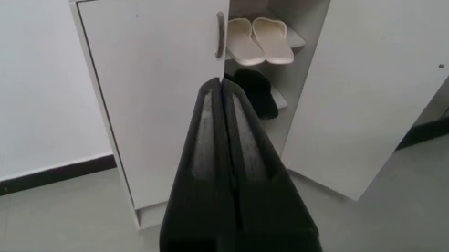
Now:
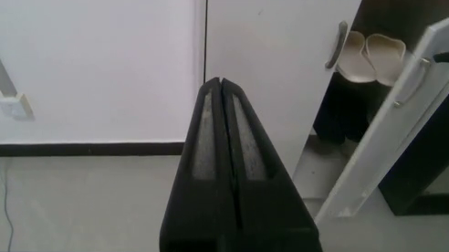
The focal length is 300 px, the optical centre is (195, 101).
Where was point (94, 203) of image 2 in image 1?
[21, 243]
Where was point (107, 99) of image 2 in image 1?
[12, 129]
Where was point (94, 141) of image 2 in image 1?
[9, 176]
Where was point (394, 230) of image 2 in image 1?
[317, 189]
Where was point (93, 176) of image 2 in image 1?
[16, 214]
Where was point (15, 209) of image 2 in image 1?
out of view
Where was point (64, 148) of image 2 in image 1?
out of view
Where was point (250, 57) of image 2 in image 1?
[140, 60]
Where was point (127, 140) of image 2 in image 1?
[47, 166]
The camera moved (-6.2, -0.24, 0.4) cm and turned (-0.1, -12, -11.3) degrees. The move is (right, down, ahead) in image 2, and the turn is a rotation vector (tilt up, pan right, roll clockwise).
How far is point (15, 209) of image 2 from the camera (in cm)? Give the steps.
Match in image 1: out of view, so can't triangulate
Depth ≈ 94.3 cm
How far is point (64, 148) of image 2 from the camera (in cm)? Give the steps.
Match in image 1: out of view, so can't triangulate
Depth ≈ 104.5 cm
